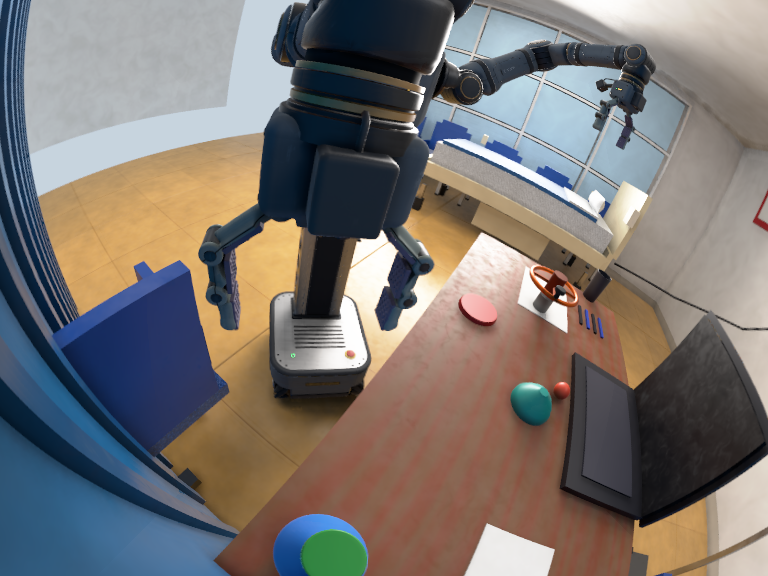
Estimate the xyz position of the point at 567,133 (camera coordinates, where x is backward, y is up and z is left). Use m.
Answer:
(-3.133, 2.050, -2.435)

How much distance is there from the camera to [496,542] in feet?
1.125

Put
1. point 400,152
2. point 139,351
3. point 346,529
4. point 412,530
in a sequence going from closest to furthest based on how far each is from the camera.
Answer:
point 400,152 < point 346,529 < point 412,530 < point 139,351

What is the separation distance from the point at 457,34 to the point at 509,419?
469.5 cm

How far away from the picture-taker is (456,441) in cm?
49.0

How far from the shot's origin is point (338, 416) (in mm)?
1222

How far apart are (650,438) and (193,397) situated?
3.815ft

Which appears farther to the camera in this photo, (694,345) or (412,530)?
(694,345)

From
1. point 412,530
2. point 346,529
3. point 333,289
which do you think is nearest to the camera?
point 346,529

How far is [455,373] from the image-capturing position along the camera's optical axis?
61.7cm

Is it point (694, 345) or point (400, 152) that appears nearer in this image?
point (400, 152)

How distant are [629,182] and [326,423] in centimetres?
443.8

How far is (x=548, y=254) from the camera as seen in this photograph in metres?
3.391

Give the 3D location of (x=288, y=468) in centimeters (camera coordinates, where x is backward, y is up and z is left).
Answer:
(-98.1, -69.4, 36.7)

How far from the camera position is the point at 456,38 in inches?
124.57

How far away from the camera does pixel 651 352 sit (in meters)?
2.383

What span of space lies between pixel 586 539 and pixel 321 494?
51.9 cm

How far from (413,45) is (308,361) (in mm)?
1133

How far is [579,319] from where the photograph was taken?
3.065ft

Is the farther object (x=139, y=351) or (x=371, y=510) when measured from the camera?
(x=139, y=351)

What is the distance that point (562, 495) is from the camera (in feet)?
1.390

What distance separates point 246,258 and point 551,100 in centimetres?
403.7

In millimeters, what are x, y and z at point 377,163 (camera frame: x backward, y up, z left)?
(-108, 47, 2)
